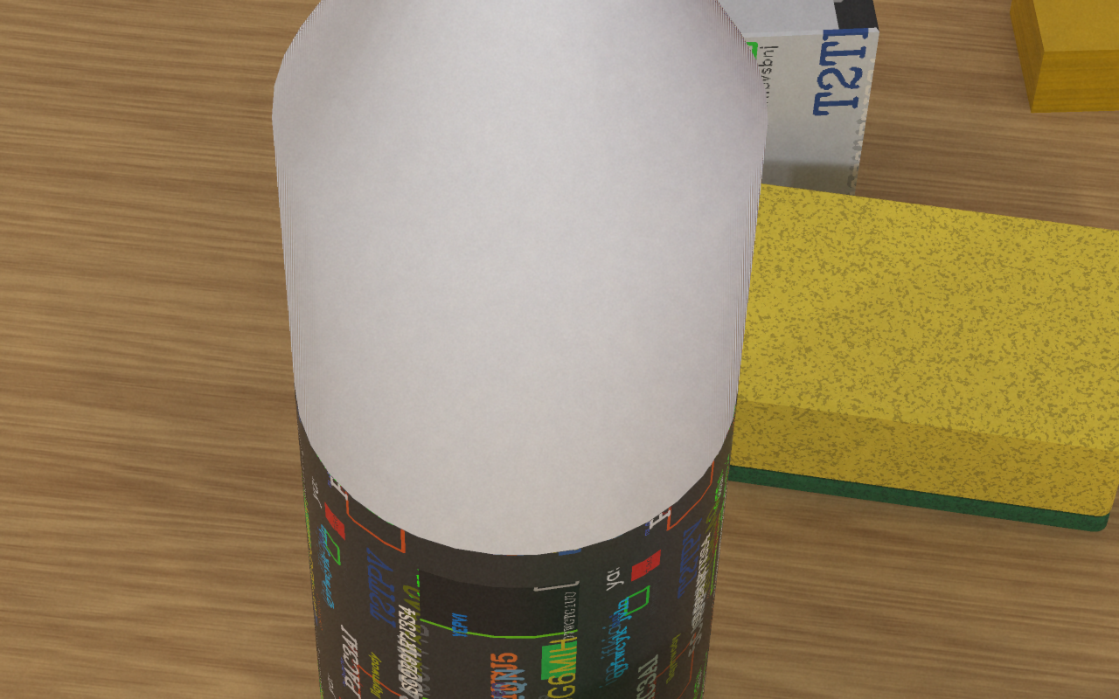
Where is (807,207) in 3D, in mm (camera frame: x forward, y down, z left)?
(757, -37, -65)

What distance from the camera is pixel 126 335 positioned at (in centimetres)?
77.4

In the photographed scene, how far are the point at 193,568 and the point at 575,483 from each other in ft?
0.729

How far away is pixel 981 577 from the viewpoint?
73.1cm

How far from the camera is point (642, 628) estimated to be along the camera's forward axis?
58.1 cm

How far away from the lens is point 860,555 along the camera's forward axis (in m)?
0.734

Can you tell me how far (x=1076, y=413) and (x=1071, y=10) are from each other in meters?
0.155

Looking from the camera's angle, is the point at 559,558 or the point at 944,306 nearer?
the point at 559,558

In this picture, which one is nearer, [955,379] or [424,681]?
[424,681]

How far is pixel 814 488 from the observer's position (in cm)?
74.4

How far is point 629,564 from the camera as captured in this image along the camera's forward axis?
1.832 ft

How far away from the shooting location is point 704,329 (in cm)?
51.7

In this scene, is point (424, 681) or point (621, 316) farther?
point (424, 681)

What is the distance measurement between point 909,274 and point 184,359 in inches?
7.62

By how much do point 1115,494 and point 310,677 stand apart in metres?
0.214

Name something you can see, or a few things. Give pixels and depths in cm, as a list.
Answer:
- sponge (931, 359): 72.6 cm

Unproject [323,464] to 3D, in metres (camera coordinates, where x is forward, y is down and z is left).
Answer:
(0.557, 0.022, 0.046)

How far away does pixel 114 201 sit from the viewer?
0.803m
